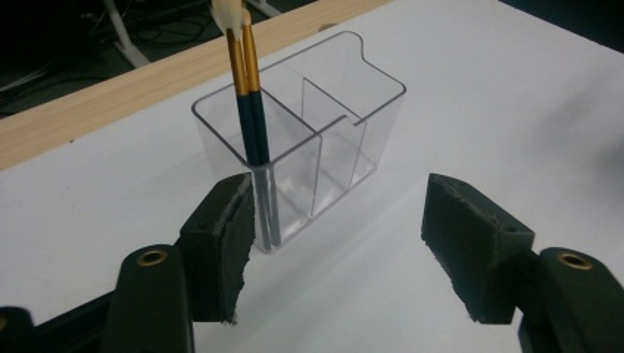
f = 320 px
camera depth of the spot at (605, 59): 412 millimeters.
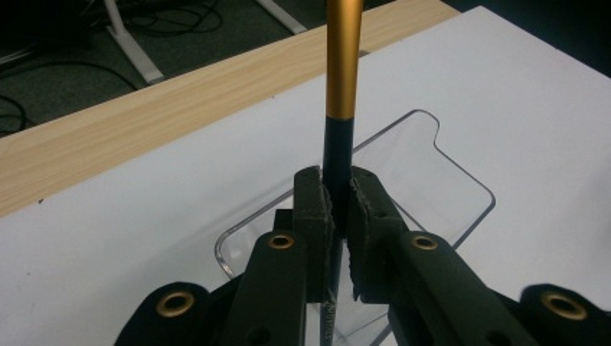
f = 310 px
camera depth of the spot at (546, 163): 300 millimeters.
